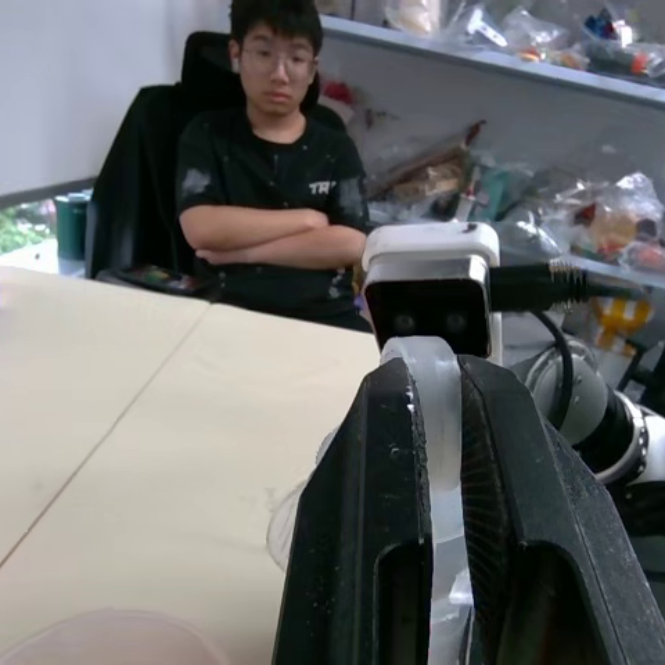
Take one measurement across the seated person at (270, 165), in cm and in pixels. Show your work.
Real span ≈ 37.4 cm
Edges: (178, 165), (362, 165)
Apparent span = 362 − 178 = 184 px
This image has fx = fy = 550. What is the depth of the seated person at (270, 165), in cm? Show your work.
Distance = focal length × real span ÷ apparent span = 550 × 37.4 ÷ 184 = 111.8 cm
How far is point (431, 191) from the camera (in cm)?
151.5
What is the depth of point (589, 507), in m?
0.065
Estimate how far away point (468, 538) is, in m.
0.075
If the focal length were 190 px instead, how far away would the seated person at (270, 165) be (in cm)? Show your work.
Distance = focal length × real span ÷ apparent span = 190 × 37.4 ÷ 184 = 38.6 cm
